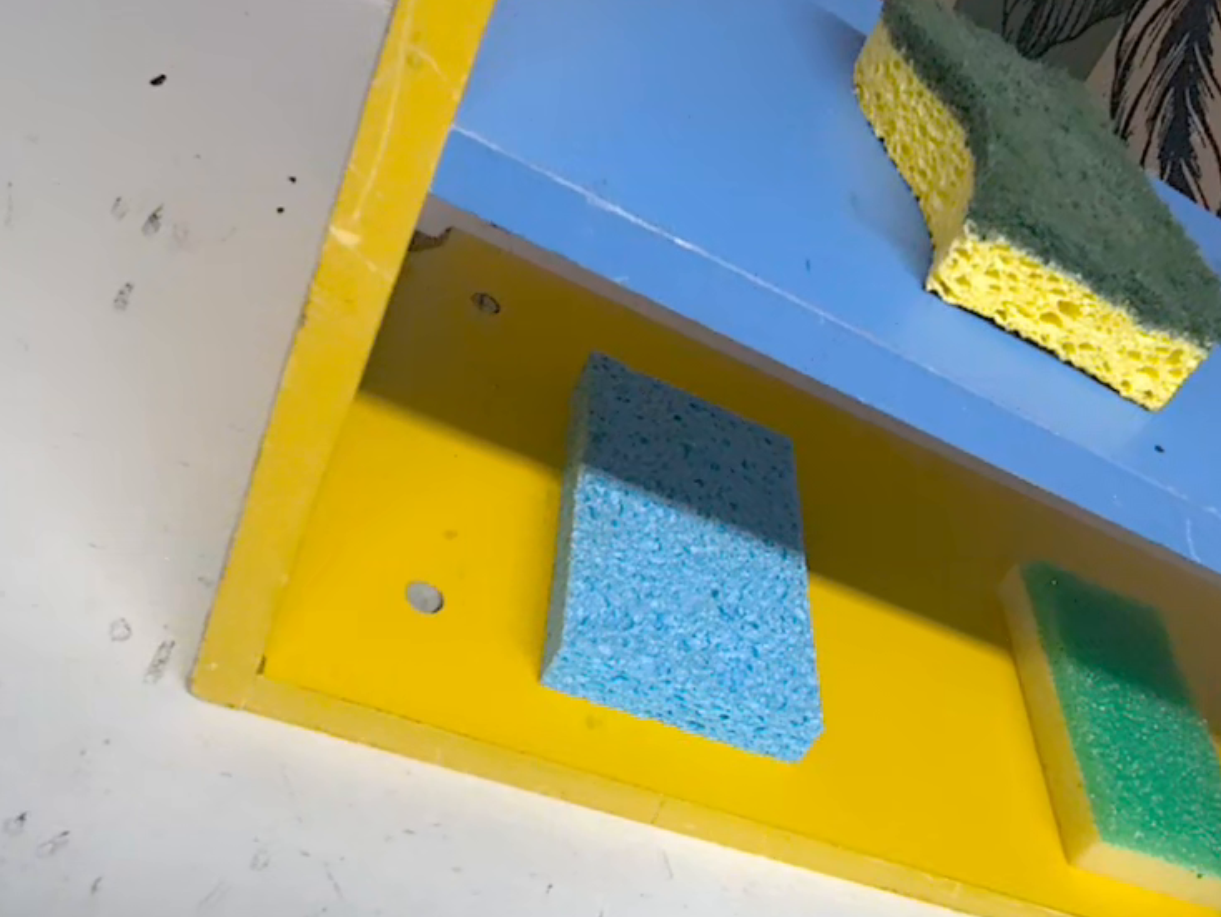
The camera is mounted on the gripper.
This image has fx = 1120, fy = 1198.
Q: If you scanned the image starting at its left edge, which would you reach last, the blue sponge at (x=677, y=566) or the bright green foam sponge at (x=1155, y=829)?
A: the bright green foam sponge
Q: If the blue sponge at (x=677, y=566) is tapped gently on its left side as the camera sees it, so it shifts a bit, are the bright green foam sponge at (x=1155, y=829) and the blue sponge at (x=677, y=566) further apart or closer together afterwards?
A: closer together
